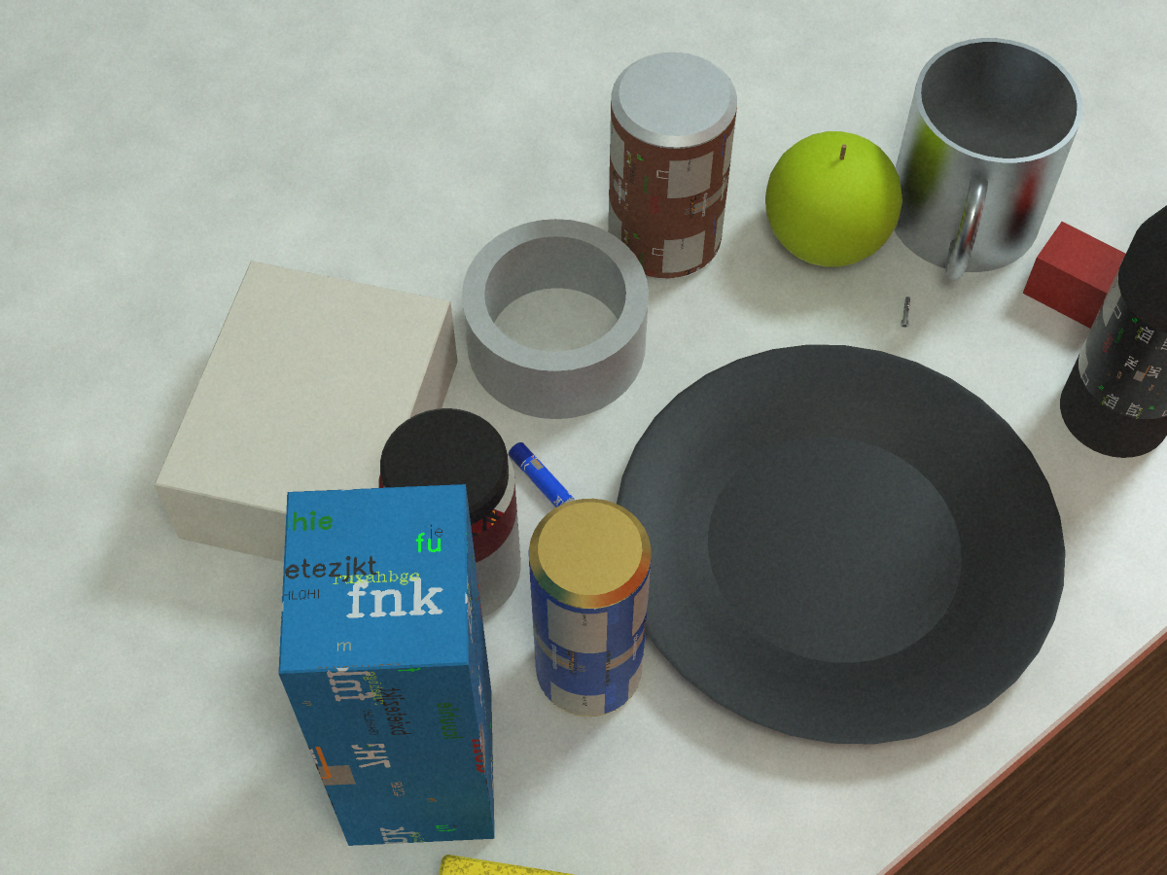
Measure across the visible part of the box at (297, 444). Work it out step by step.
True size ≈ 15.4 cm
Edges: (250, 554), (367, 285)
Size in the image = √((367 − 250)² + (554 − 285)²) = 293 px
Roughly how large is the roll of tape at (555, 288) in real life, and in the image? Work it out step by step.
True size ≈ 11.1 cm
Edges: (555, 219), (555, 418)
Size in the image = 418 − 219 = 199 px
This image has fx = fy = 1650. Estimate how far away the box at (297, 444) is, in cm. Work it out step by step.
Distance = focal length × true size ÷ size in the image = 1650 × 15.4 ÷ 293 = 86.7 cm
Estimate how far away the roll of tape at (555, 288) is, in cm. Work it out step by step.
Distance = focal length × true size ÷ size in the image = 1650 × 11.1 ÷ 199 = 92.0 cm
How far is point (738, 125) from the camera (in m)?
1.009
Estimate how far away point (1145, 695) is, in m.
1.668
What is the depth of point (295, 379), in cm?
84.5
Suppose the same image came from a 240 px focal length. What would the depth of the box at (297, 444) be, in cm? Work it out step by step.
Distance = focal length × true size ÷ size in the image = 240 × 15.4 ÷ 293 = 12.6 cm
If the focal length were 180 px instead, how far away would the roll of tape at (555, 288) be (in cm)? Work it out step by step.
Distance = focal length × true size ÷ size in the image = 180 × 11.1 ÷ 199 = 10.0 cm
